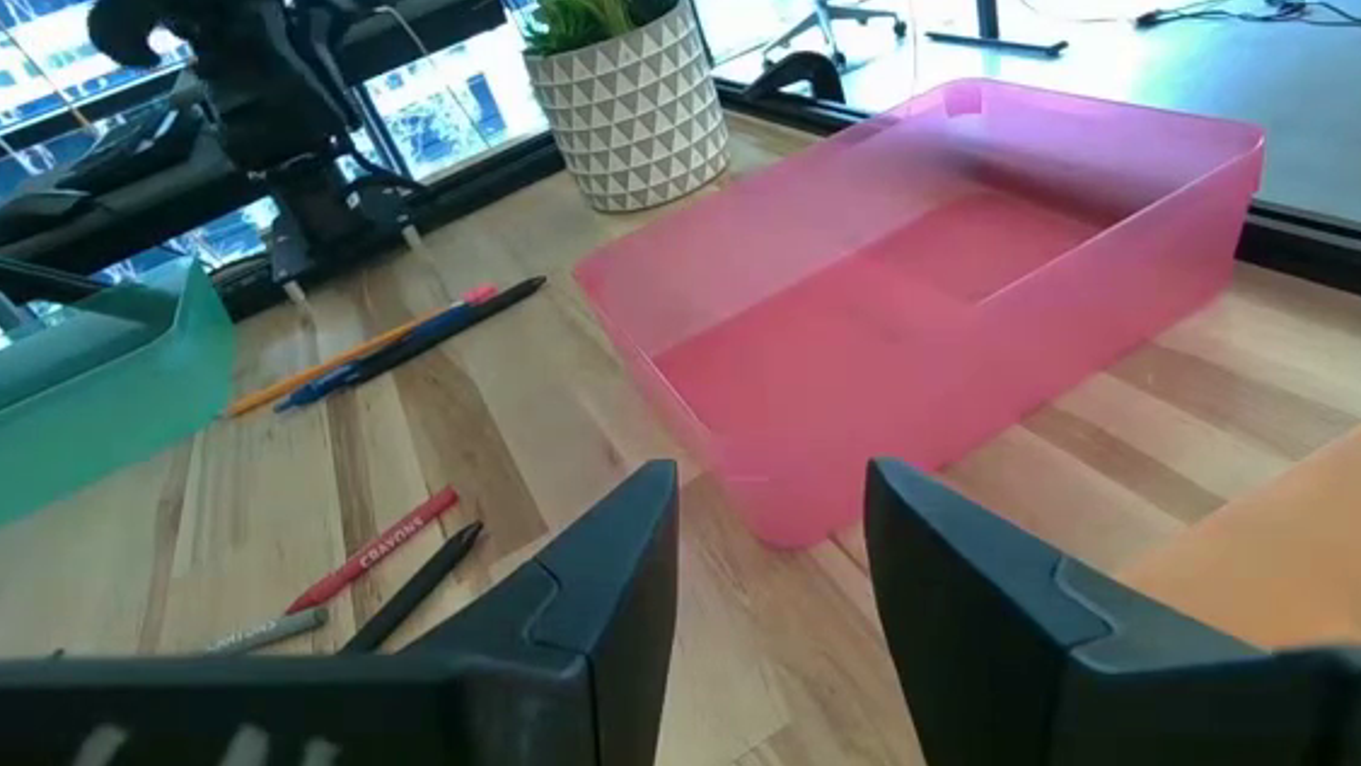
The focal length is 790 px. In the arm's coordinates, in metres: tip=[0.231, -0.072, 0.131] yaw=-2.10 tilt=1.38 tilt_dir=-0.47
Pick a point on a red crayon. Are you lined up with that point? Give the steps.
Red crayon: at (441, 501)
Going straight down, the gripper lands: below the image
Error right in the image ≈ -0.189 m
Error up in the image ≈ 0.200 m
Image right, in the arm's axes = (cos(yaw), sin(yaw)) = (cos(-2.10), sin(-2.10)) = (-0.505, -0.863)
Image up, in the arm's axes = (-sin(yaw), cos(yaw)) = (0.863, -0.505)
Move = error right × image right + error up × image up = -0.189 × (-0.505, -0.863) + 0.200 × (0.863, -0.505) = (0.268, 0.062) m
New position = tip + move = (0.231, -0.072) + (0.268, 0.062) = (0.499, -0.010) m
Distance to move = √(0.268² + 0.062²) = 0.275 m
Lined up (within 0.02 m)? 0.275 ≥ 0.02, so no
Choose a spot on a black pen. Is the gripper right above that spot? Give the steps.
Black pen: at (453, 552)
Going straight down, the gripper lands: below the image
Error right in the image ≈ -0.170 m
Error up in the image ≈ 0.161 m
Image right, in the arm's axes = (cos(yaw), sin(yaw)) = (cos(-2.10), sin(-2.10)) = (-0.505, -0.863)
Image up, in the arm's axes = (-sin(yaw), cos(yaw)) = (0.863, -0.505)
Move = error right × image right + error up × image up = -0.170 × (-0.505, -0.863) + 0.161 × (0.863, -0.505) = (0.225, 0.065) m
New position = tip + move = (0.231, -0.072) + (0.225, 0.065) = (0.456, -0.007) m
Distance to move = √(0.225² + 0.065²) = 0.234 m
Lined up (within 0.02 m)? 0.234 ≥ 0.02, so no
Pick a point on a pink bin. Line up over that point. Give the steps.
Pink bin: at (871, 303)
Going straight down, the gripper lands: below the image
Error right in the image ≈ 0.036 m
Error up in the image ≈ 0.285 m
Image right, in the arm's axes = (cos(yaw), sin(yaw)) = (cos(-2.10), sin(-2.10)) = (-0.505, -0.863)
Image up, in the arm's axes = (-sin(yaw), cos(yaw)) = (0.863, -0.505)
Move = error right × image right + error up × image up = 0.036 × (-0.505, -0.863) + 0.285 × (0.863, -0.505) = (0.228, -0.175) m
New position = tip + move = (0.231, -0.072) + (0.228, -0.175) = (0.459, -0.247) m
Distance to move = √(0.228² + (-0.175)²) = 0.287 m
Lined up to begin with (within 0.02 m)? 0.287 ≥ 0.02, so no
